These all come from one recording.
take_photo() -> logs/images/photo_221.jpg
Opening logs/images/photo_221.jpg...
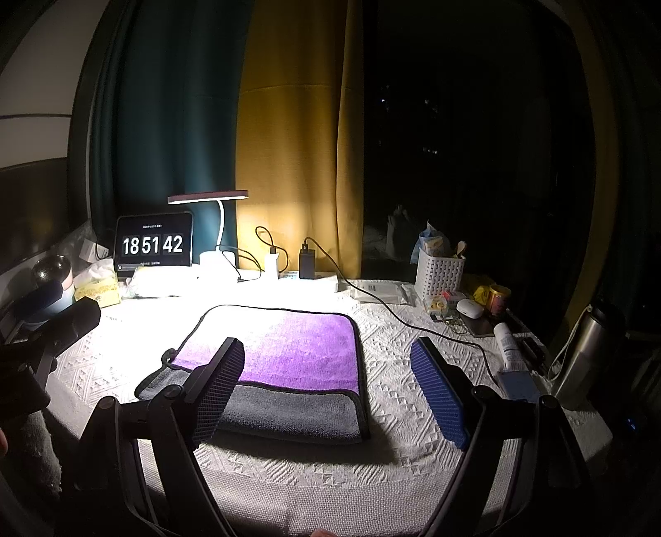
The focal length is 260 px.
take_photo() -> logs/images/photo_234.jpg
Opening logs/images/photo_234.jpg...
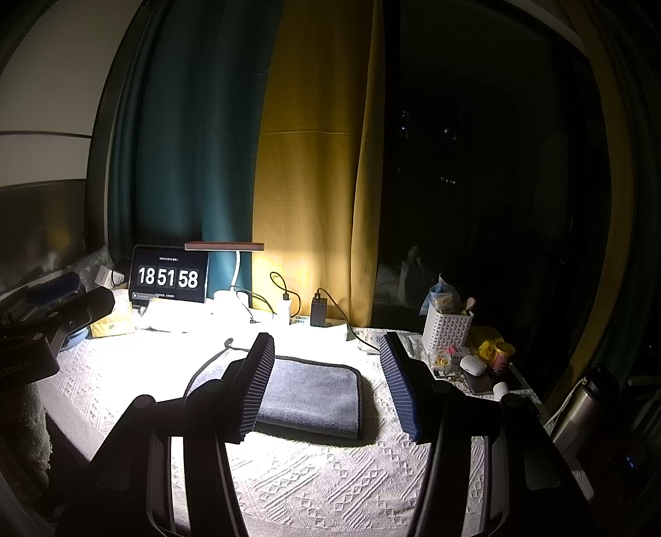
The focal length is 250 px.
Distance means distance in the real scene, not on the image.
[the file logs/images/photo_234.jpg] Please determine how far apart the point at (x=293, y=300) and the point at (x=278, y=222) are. 21 centimetres
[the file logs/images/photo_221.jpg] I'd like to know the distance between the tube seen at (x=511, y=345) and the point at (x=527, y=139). 70 centimetres
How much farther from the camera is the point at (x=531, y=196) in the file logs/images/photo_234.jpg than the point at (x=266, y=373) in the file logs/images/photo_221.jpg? 25 centimetres
